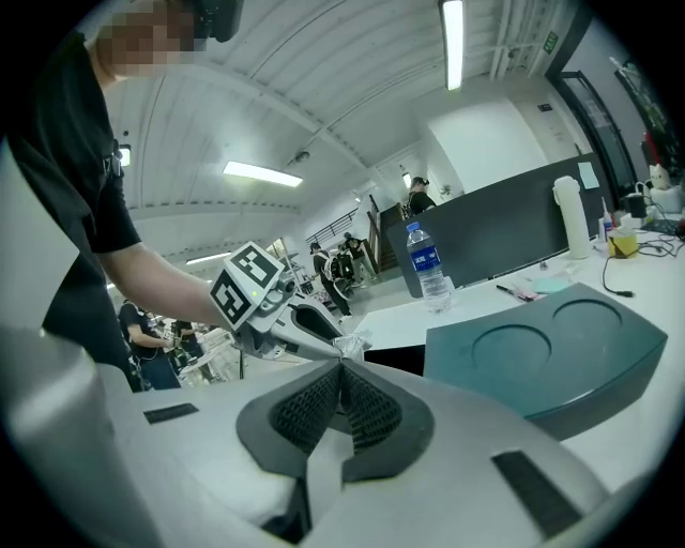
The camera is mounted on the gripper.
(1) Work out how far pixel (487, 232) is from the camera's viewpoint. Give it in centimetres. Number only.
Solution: 34
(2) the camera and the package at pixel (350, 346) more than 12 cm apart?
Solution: Yes.
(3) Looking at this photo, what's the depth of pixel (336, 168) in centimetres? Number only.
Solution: 283
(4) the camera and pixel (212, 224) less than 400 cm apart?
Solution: Yes.
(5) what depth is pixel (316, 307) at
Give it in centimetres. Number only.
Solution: 25
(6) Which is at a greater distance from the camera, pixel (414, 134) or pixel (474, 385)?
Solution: pixel (414, 134)
